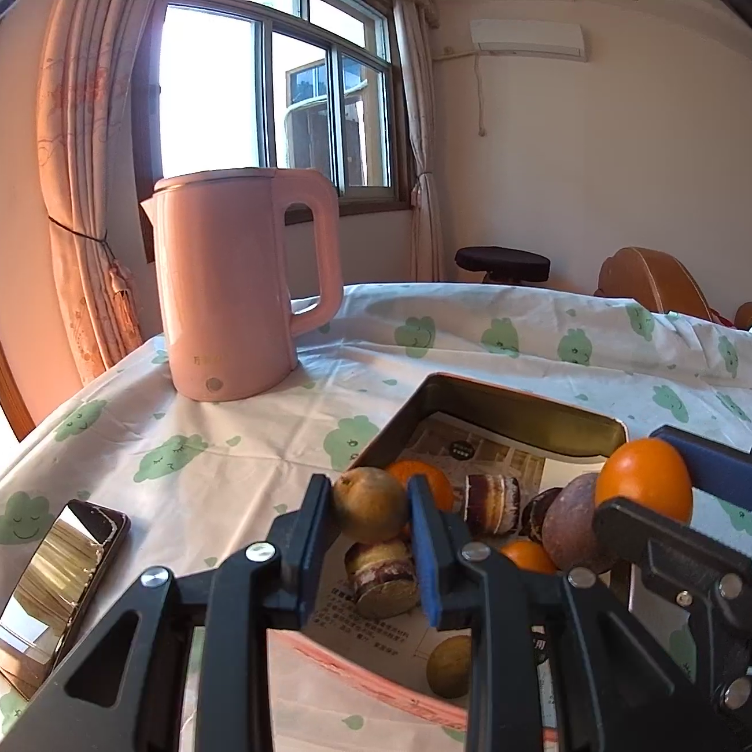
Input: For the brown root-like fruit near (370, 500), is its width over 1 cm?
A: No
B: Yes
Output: B
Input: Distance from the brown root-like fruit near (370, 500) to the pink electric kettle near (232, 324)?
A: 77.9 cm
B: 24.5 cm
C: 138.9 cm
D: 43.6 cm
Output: B
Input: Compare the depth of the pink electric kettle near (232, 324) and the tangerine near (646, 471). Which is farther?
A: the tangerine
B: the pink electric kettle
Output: B
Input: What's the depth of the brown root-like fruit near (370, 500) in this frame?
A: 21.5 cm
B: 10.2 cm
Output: B
